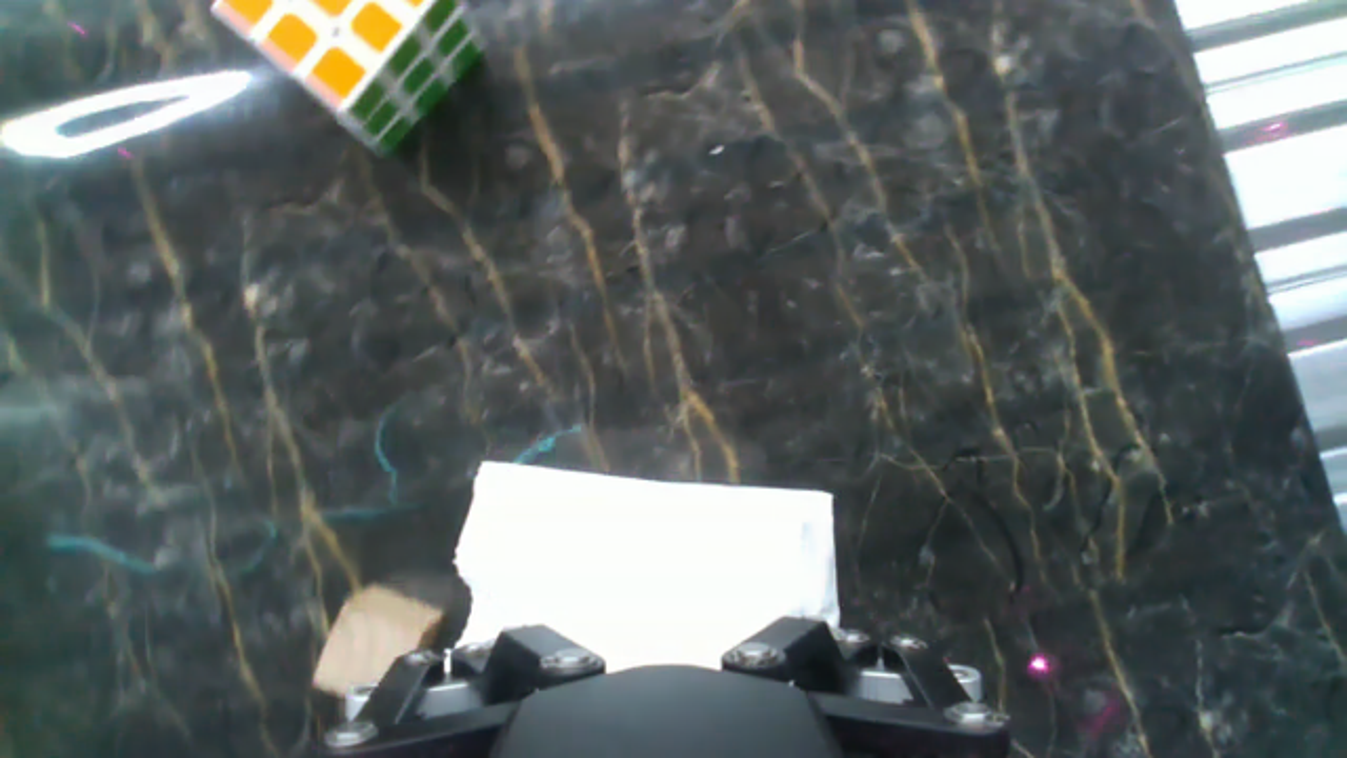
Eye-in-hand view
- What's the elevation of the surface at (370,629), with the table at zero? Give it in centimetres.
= 2.9
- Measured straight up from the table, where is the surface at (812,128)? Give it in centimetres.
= 0.0
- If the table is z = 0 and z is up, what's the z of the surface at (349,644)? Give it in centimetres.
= 3.0
